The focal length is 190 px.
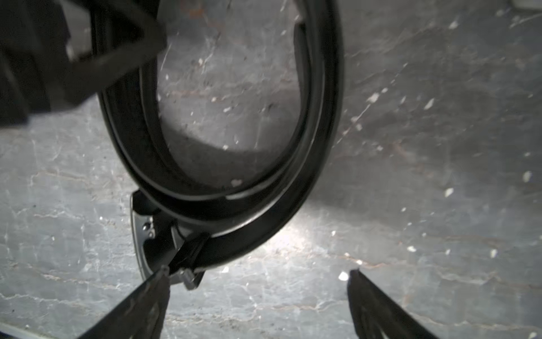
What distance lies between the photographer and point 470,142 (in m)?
0.133

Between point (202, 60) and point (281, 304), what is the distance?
19.2 centimetres

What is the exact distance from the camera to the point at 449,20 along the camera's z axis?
121 millimetres

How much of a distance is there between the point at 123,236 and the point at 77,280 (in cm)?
6.6

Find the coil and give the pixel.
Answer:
[293, 188]

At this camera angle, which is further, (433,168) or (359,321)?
(433,168)

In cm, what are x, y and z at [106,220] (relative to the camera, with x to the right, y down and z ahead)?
(-13.1, 3.9, 16.0)

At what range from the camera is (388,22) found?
0.403 ft

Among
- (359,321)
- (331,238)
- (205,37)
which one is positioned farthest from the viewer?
(331,238)

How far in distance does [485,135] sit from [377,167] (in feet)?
0.240

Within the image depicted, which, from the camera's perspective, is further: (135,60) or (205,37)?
(205,37)

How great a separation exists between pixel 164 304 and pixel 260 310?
11.5 cm

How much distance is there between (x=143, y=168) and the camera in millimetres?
129

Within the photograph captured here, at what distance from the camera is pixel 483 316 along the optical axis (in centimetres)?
15.5

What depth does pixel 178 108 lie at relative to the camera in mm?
140

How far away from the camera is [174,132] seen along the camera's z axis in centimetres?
14.4

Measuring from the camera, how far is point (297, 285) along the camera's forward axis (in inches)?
6.30

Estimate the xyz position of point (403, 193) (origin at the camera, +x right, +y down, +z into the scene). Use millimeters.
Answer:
(105, 17, 142)
